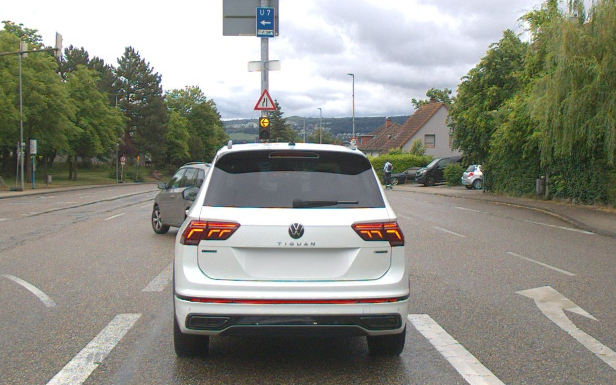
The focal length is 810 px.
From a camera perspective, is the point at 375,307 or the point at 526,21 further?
the point at 526,21

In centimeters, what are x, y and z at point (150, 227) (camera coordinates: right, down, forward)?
(-380, 80, 1967)

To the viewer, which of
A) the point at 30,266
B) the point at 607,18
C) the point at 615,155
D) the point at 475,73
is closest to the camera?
the point at 30,266

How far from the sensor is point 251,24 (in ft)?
94.4

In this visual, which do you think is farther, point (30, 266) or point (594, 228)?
point (594, 228)

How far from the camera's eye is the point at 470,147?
4142 cm

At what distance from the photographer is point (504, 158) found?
38.4 meters

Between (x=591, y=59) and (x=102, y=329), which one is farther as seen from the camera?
(x=591, y=59)

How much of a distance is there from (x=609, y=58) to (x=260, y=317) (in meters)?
23.3

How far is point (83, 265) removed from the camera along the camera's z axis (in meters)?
12.5

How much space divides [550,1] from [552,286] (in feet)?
85.0

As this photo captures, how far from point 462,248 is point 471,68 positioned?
29169mm

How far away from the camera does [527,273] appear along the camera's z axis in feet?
37.6

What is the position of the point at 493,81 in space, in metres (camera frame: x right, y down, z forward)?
(9.42, -5.38, 41.12)

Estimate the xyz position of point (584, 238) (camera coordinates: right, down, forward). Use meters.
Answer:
(5.87, 0.93, 17.36)

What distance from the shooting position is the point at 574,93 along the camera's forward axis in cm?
2596

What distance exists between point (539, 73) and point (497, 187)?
7716mm

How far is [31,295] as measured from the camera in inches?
376

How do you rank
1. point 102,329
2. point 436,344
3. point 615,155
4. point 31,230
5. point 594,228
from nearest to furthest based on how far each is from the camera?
1. point 436,344
2. point 102,329
3. point 31,230
4. point 594,228
5. point 615,155

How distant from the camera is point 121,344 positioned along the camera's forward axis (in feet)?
23.0

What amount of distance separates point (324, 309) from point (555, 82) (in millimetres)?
22928

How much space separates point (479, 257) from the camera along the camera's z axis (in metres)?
13.5

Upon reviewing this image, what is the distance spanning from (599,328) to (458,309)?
1.48 meters
